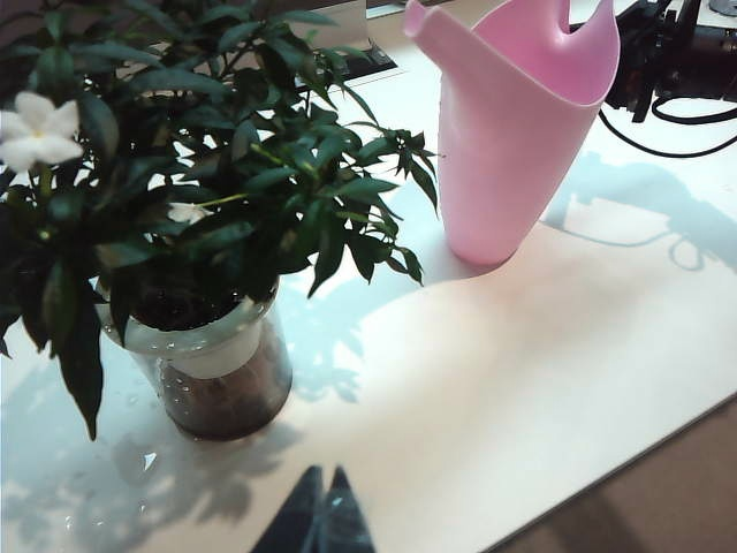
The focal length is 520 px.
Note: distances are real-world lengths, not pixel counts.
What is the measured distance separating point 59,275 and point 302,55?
0.125m

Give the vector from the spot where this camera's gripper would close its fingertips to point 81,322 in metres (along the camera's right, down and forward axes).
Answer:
(-0.067, -0.027, 0.040)

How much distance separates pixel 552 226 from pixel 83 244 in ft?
1.614

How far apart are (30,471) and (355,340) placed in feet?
0.866

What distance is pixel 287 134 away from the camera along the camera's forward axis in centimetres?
19.6

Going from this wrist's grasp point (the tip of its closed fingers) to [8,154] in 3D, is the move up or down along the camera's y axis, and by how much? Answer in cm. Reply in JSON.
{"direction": "up", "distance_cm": 6.2}

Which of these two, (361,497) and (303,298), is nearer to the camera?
(361,497)

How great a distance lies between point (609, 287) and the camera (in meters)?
0.503

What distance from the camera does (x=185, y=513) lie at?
37.2cm

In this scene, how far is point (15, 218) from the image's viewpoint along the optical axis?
130mm

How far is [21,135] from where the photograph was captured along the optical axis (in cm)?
10.7

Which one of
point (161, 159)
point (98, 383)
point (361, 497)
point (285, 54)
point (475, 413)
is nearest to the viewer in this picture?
point (98, 383)

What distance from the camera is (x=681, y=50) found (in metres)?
0.431

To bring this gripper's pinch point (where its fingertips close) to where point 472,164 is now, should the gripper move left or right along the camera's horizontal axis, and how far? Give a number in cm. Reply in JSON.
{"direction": "right", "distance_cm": 8.1}

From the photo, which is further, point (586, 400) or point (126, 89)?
point (586, 400)

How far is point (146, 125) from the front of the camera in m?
0.186

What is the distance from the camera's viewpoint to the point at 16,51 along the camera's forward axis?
0.151 meters

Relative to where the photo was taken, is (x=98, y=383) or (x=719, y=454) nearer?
(x=98, y=383)

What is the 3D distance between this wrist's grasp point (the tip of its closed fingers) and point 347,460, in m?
0.318

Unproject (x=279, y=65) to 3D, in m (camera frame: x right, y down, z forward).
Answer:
(-0.039, -0.085, 0.208)

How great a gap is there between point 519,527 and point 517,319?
17.7cm

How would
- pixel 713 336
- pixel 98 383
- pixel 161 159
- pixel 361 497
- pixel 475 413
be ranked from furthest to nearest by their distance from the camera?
1. pixel 713 336
2. pixel 475 413
3. pixel 361 497
4. pixel 161 159
5. pixel 98 383

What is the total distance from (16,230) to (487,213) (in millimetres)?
361

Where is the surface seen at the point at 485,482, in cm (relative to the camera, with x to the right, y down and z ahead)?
(7.9, 15.1, 38.8)

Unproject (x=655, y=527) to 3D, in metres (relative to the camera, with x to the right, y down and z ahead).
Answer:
(0.201, 0.180, 0.380)

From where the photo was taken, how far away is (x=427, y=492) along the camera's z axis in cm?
38.3

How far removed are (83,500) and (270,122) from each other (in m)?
0.329
